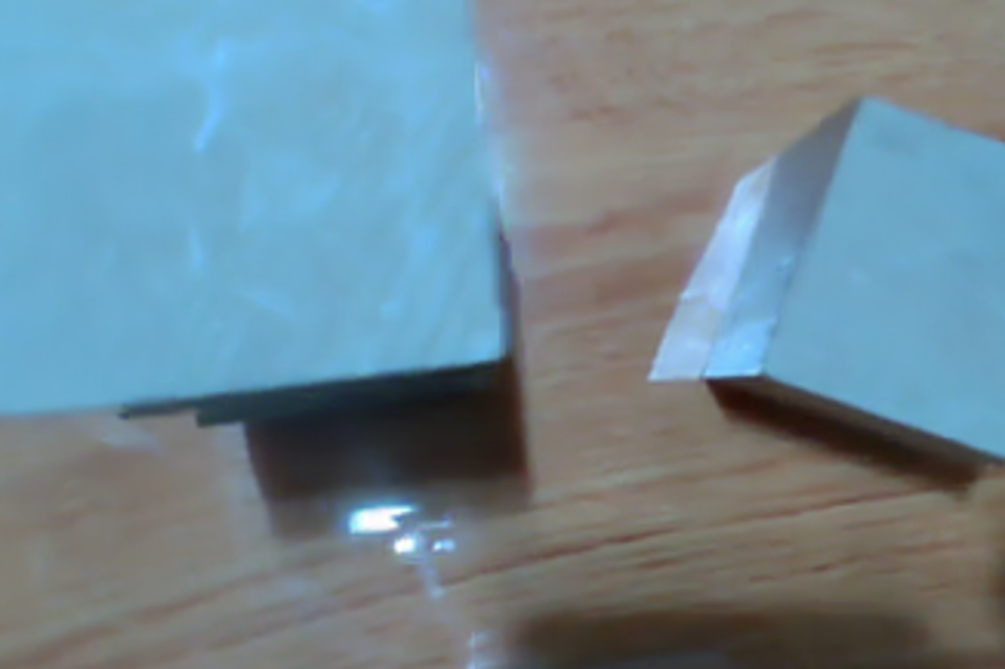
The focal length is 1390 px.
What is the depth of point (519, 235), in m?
0.330
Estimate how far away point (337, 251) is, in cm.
15.2
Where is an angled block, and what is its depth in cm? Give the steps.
Pixel: (920, 285)
Opposite edges: (854, 421), (956, 126)
Span in pixels = sqrt((956 - 854)^2 + (421 - 126)^2) = 312 px
True span ≈ 5.9 cm
Distance = focal length * true span / span in pixels = 1390 * 5.9 / 312 = 26.3 cm
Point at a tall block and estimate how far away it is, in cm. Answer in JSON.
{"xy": [211, 146], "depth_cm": 15.2}
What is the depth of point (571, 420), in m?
0.332
